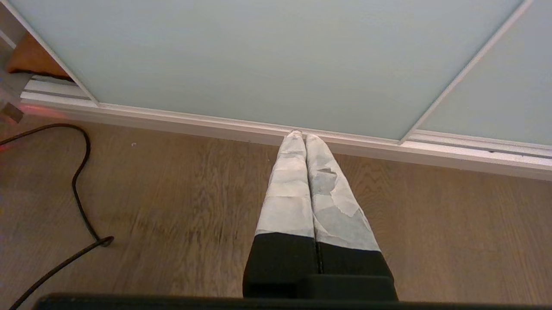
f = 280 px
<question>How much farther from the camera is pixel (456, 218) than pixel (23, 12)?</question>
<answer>23.1 cm</answer>
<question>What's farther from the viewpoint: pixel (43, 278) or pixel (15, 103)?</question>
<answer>pixel (15, 103)</answer>
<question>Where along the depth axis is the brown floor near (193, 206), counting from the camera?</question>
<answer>70.1 cm</answer>
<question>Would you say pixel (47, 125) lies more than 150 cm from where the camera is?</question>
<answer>no</answer>
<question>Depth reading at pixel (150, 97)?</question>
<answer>68.6 cm</answer>
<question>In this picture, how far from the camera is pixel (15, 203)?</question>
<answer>68.0 cm</answer>
